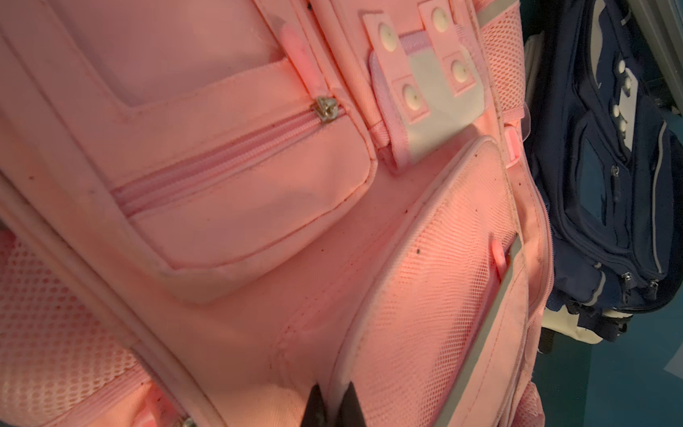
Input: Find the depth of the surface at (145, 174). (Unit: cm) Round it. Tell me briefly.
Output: Roughly 8 cm from the viewpoint.
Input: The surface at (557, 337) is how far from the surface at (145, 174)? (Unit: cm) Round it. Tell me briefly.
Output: 52 cm or so.
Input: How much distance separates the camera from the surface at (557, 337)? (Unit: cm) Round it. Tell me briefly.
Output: Somewhere near 40 cm.
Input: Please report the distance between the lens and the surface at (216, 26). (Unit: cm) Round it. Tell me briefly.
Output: Roughly 9 cm from the viewpoint.
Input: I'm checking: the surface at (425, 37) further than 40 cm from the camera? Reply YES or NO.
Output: NO.
